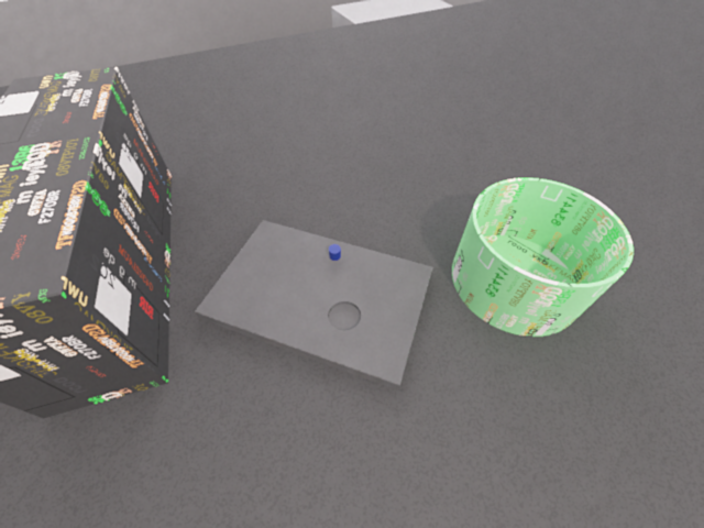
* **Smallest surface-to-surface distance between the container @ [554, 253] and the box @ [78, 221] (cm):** 22.0
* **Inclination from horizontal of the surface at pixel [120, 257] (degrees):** 90
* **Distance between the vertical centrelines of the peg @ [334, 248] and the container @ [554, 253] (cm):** 14.9
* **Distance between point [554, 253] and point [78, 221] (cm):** 33.6
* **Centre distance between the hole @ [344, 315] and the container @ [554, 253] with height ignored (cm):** 14.5
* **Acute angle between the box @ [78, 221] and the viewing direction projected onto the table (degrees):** 18
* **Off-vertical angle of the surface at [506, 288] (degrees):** 0
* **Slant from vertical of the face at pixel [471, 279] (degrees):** 0
